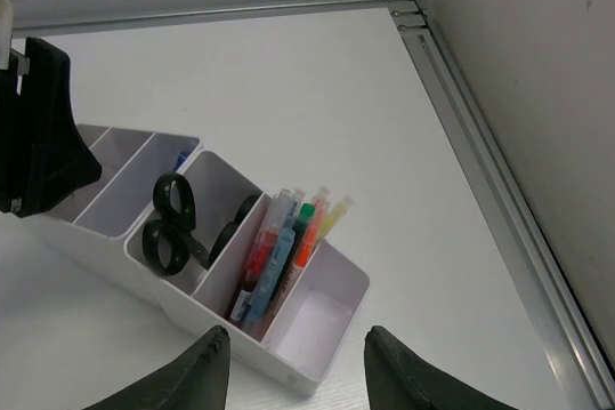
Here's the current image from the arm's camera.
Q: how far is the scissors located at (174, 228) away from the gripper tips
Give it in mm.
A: 156 millimeters
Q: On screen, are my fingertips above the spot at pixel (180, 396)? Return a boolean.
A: True
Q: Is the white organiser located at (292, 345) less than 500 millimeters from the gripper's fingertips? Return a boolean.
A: True
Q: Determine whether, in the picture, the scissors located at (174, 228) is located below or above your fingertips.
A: Above
